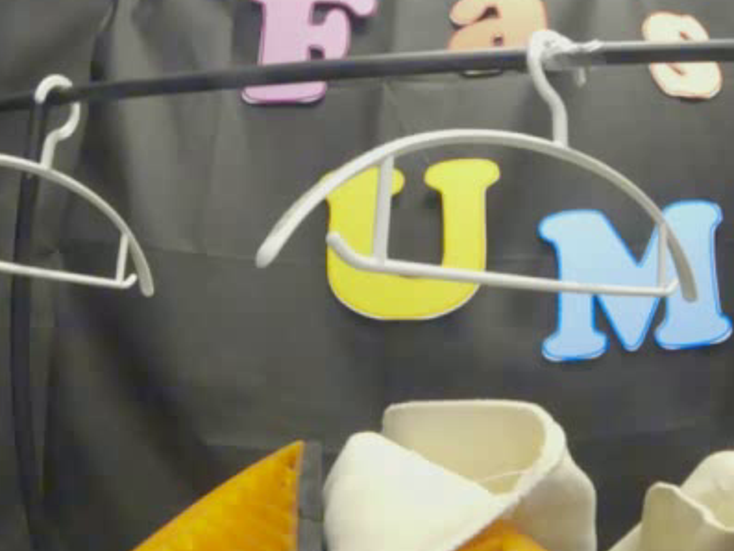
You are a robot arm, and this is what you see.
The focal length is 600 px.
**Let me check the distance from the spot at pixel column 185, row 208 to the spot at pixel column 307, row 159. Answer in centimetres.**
About 26.0 cm.

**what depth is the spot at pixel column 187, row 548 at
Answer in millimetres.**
It's roughly 96 mm from the lens.

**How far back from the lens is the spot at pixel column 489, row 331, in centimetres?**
Around 97.1 cm.

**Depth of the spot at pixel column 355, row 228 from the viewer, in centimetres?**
Roughly 103.3 cm from the viewpoint.

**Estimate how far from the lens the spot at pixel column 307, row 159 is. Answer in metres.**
Roughly 1.115 m from the viewpoint.

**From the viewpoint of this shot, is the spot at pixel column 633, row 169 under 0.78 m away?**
No

